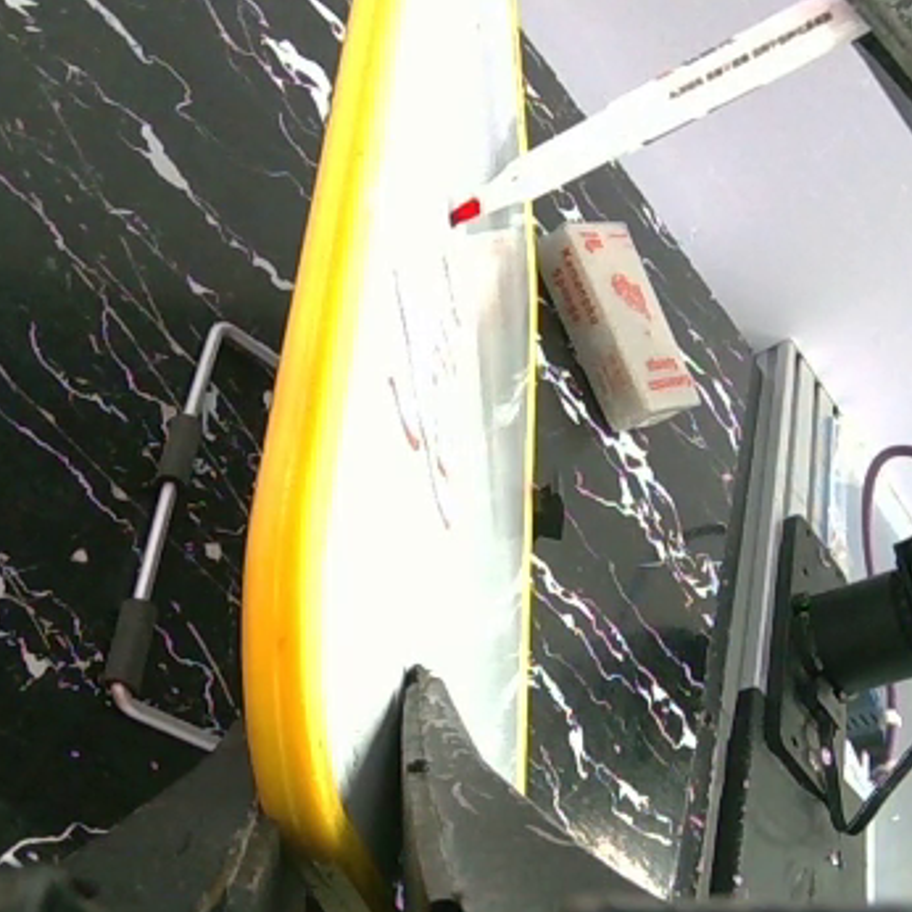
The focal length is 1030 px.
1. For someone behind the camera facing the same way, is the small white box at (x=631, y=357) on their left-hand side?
no
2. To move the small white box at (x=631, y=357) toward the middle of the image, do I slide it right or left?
left
